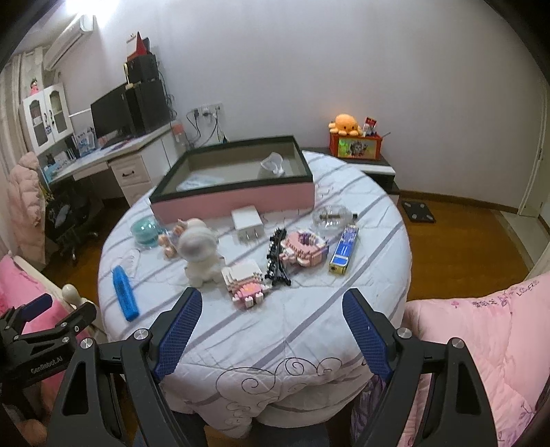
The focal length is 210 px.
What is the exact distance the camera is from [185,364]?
0.572 ft

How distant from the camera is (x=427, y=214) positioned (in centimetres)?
134.4

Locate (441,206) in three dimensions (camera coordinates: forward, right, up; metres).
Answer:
(1.440, 1.535, 0.265)

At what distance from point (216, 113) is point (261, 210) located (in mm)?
1323

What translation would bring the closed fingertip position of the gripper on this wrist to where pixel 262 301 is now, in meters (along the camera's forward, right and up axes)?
(0.095, -0.011, -0.035)

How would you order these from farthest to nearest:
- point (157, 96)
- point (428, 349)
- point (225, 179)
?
point (157, 96) > point (225, 179) > point (428, 349)

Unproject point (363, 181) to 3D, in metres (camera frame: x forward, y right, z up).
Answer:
(0.395, 0.188, 0.112)

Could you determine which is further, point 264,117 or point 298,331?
point 264,117

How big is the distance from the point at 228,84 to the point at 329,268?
4.733ft

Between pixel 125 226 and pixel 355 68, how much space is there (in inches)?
58.81

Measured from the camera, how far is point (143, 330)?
70 millimetres

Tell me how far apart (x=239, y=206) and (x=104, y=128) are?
182.4cm

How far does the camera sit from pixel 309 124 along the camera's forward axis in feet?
4.277

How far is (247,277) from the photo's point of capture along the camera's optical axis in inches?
8.89

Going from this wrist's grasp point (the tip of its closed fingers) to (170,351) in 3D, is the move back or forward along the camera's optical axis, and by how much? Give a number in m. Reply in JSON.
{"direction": "back", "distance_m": 0.058}

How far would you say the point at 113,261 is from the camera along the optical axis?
0.948 ft

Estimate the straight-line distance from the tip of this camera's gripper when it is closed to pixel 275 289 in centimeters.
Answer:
10.9

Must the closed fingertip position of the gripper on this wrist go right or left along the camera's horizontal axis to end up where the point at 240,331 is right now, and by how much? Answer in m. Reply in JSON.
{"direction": "left", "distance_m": 0.032}

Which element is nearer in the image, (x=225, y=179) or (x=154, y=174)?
(x=225, y=179)

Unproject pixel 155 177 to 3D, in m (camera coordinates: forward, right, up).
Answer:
(1.171, -0.735, 0.373)

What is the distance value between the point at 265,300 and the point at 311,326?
0.195ft

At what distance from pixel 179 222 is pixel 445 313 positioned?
0.534 metres

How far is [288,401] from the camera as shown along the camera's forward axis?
8.88 inches

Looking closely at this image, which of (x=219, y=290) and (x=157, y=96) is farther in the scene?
(x=157, y=96)

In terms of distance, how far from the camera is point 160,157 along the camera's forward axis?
119.4 cm

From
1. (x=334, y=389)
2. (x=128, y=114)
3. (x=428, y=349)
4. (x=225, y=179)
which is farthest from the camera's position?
(x=128, y=114)

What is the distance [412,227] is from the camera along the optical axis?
1284 mm
